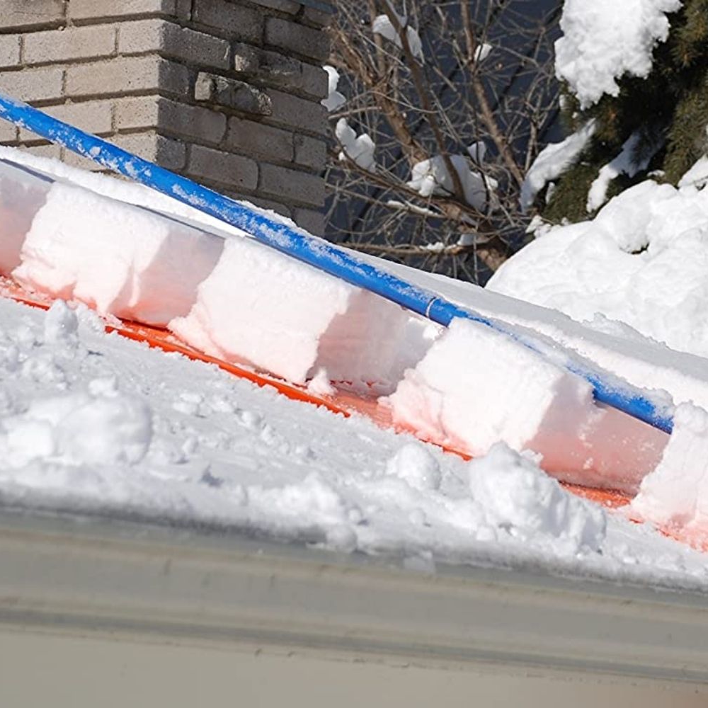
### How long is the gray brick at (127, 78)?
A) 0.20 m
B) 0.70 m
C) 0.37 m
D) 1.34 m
A)

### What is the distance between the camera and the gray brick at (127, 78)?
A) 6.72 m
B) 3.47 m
B)

